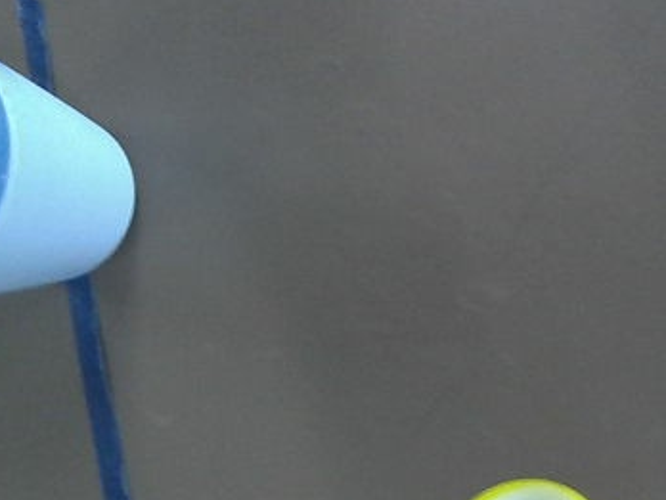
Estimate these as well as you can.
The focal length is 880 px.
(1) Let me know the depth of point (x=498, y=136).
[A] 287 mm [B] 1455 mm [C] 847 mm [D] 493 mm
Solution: A
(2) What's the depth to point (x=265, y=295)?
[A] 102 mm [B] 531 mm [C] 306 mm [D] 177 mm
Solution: C
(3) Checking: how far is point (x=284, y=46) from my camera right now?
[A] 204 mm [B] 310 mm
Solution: B
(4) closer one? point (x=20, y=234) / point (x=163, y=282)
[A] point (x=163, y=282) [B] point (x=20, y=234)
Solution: B
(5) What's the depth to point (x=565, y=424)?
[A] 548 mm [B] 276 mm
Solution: B
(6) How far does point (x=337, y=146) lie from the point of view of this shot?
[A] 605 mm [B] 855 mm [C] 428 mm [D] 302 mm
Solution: D
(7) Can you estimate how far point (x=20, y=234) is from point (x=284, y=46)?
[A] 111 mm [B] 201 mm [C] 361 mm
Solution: A
